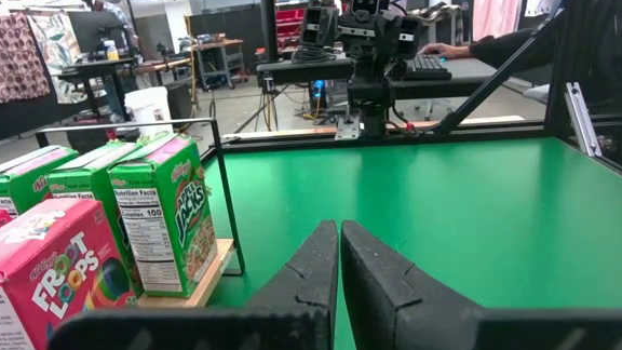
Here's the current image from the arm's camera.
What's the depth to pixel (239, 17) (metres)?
5.335 m.

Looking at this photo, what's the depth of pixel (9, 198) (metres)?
0.273 m.

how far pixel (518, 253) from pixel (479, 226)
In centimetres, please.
6.2 cm.

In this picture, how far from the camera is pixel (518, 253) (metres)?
0.382 m.

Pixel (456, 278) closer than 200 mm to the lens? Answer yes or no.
No.

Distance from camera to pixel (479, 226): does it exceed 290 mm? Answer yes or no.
Yes.

